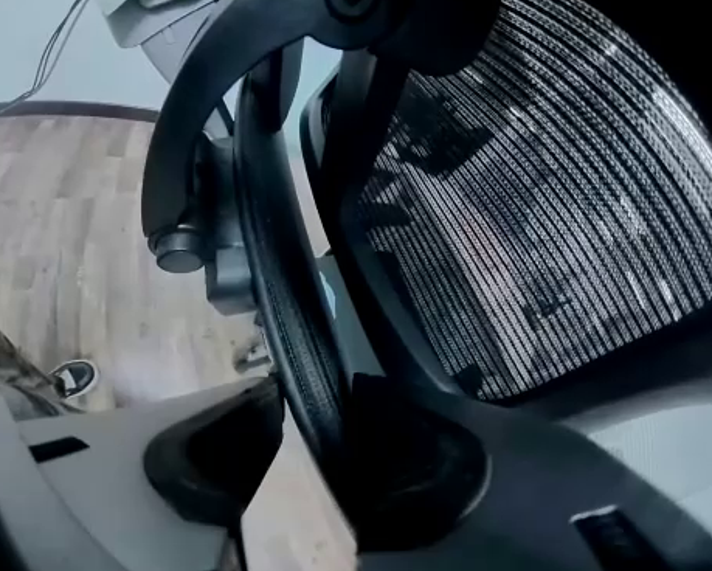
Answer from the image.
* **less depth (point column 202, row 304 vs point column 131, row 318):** point column 131, row 318
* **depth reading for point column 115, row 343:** 0.541 m
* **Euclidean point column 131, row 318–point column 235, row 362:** 0.421 m
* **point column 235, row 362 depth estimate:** 0.818 m
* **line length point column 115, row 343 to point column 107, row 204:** 0.617 m
